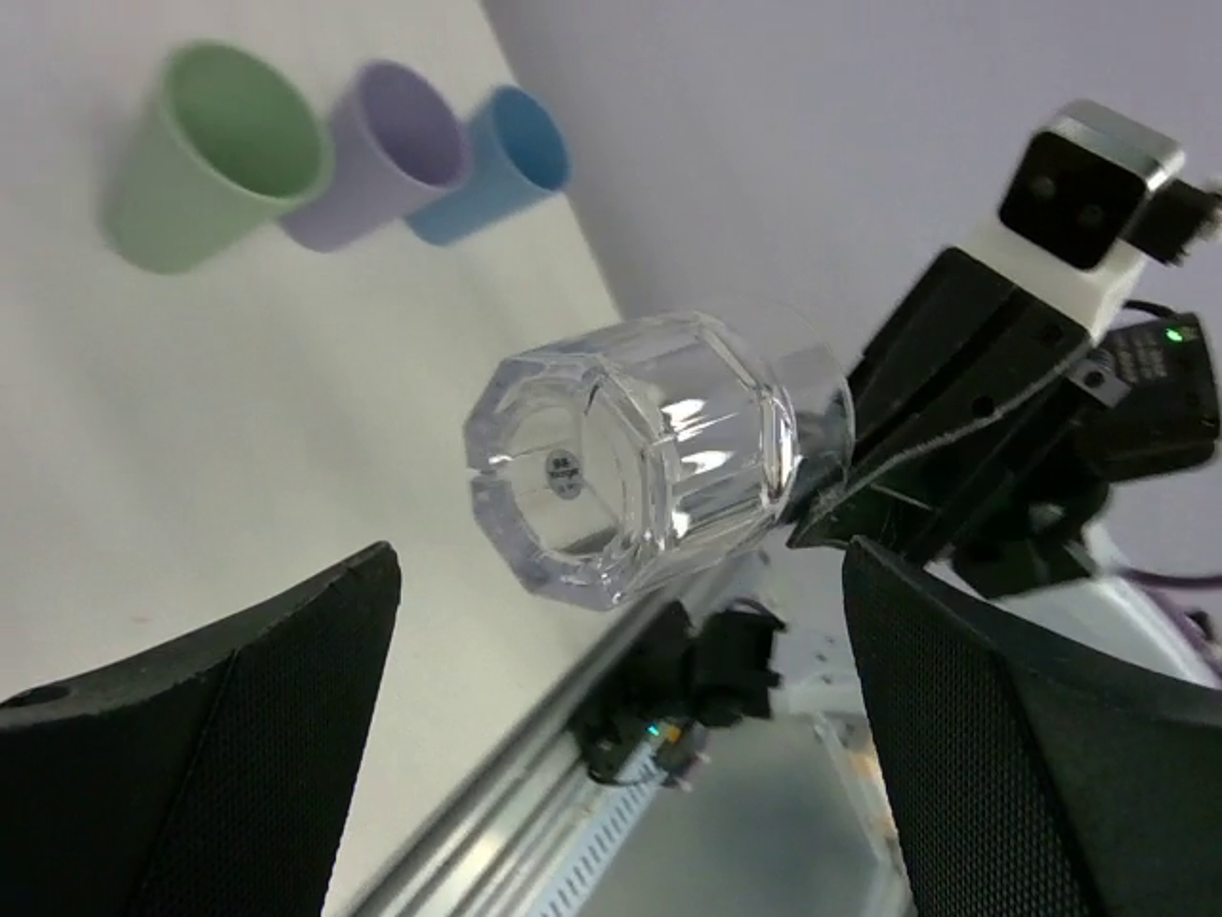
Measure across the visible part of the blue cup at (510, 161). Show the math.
Physical size ≈ 12.3 cm
Endpoints: (461, 239), (545, 108)
Size in the image = √((545 − 461)² + (239 − 108)²) = 156 px
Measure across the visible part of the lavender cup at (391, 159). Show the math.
Physical size ≈ 12.1 cm
Endpoints: (350, 243), (430, 84)
Size in the image = √((430 − 350)² + (243 − 84)²) = 178 px
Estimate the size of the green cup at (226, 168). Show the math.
Physical size ≈ 13.1 cm
Endpoints: (181, 272), (270, 68)
Size in the image = √((270 − 181)² + (272 − 68)²) = 223 px
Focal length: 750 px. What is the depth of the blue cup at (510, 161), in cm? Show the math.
Distance from the camera = focal length × physical size ÷ size in the image = 750 × 12.3 ÷ 156 = 59.1 cm
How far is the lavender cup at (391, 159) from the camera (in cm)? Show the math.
Distance from the camera = focal length × physical size ÷ size in the image = 750 × 12.1 ÷ 178 = 51.0 cm
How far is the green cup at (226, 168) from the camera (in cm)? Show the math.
Distance from the camera = focal length × physical size ÷ size in the image = 750 × 13.1 ÷ 223 = 44.1 cm
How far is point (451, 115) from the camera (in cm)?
50.1
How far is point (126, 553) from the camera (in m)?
0.399
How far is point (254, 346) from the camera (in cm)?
48.6
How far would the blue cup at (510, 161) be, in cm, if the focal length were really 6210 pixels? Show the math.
Distance from the camera = focal length × physical size ÷ size in the image = 6210 × 12.3 ÷ 156 = 489.6 cm
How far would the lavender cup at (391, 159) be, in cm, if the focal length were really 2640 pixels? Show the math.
Distance from the camera = focal length × physical size ÷ size in the image = 2640 × 12.1 ÷ 178 = 179.5 cm
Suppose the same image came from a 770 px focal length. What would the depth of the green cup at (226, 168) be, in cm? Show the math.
Distance from the camera = focal length × physical size ÷ size in the image = 770 × 13.1 ÷ 223 = 45.2 cm
